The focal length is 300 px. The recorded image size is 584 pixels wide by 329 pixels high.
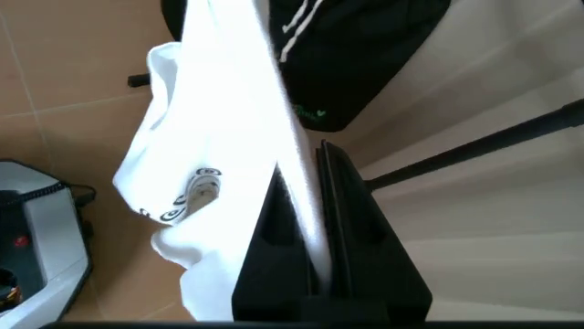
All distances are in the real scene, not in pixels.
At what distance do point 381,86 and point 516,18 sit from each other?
327 millimetres

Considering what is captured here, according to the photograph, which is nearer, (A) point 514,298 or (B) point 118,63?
(A) point 514,298

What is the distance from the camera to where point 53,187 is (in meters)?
0.799

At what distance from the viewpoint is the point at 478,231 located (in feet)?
2.071

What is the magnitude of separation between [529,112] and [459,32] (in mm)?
190

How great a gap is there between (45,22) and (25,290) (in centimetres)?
95.3

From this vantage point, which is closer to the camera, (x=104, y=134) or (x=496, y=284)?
(x=496, y=284)

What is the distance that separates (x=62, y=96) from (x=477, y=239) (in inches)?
53.69

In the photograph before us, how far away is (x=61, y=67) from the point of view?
107.8cm

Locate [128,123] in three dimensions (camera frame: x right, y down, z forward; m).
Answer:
(-0.623, -0.154, 1.129)

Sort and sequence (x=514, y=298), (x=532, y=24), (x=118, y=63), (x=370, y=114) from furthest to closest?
(x=118, y=63) > (x=370, y=114) > (x=514, y=298) > (x=532, y=24)

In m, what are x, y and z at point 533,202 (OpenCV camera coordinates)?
(0.426, 0.067, 0.511)

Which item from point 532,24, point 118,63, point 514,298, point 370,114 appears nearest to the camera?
point 532,24

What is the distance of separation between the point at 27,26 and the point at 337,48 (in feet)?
3.819

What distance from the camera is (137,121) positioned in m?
1.134

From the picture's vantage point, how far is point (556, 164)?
1.521 ft

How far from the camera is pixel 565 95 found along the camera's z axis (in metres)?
0.432

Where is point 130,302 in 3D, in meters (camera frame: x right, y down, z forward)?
(-0.536, 0.465, 0.977)

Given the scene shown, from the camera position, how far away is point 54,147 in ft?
3.288

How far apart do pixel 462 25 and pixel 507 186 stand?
1.016ft

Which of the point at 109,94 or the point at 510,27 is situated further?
the point at 109,94

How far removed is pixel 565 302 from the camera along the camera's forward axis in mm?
514

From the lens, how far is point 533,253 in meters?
0.537
